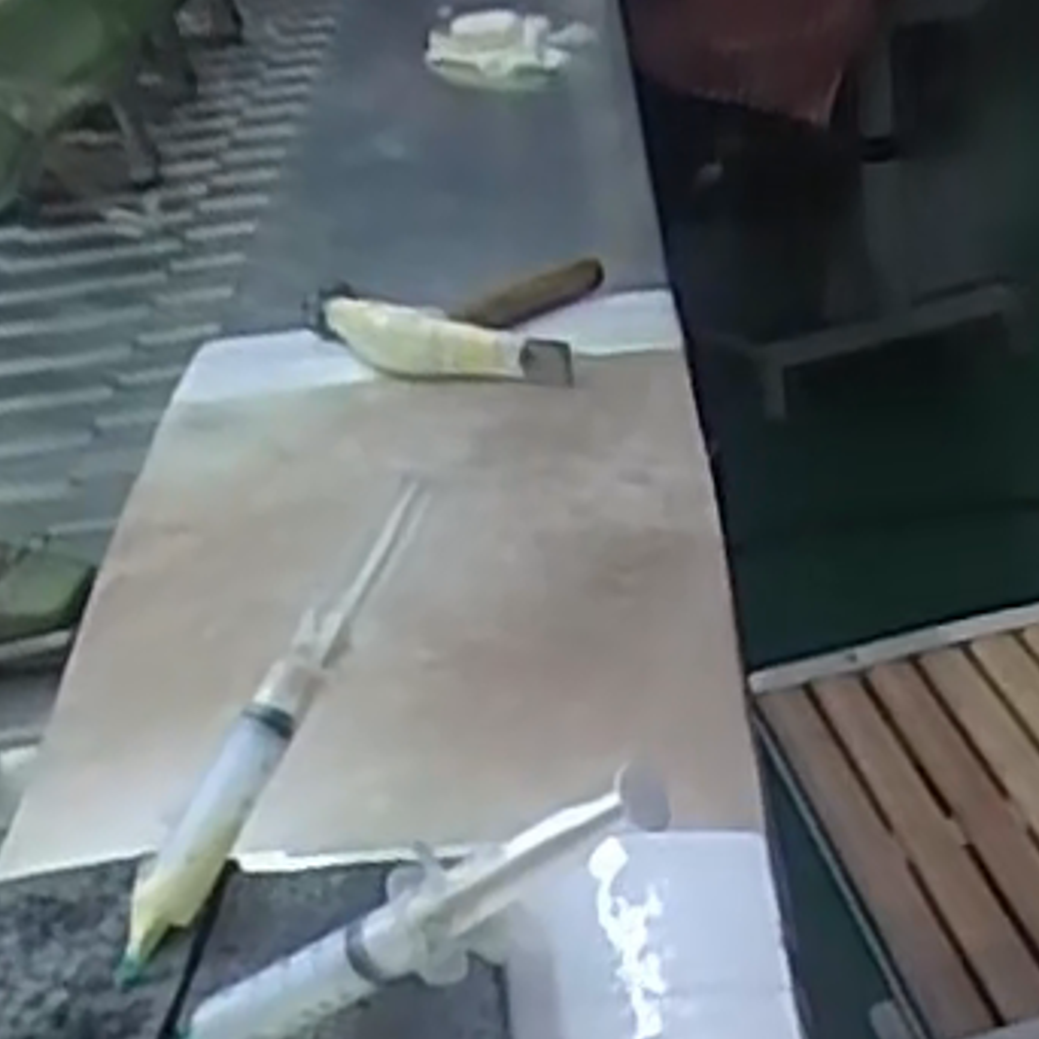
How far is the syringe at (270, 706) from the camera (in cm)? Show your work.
Opposite edges: (423, 483), (120, 975)
Real size ≈ 16.7 cm
Size in the image = √((423 − 120)² + (975 − 483)²) = 578 px
Focal length ≈ 1920 px
Depth = focal length × real size / size in the image = 1920 × 16.7 / 578 = 55.5 cm
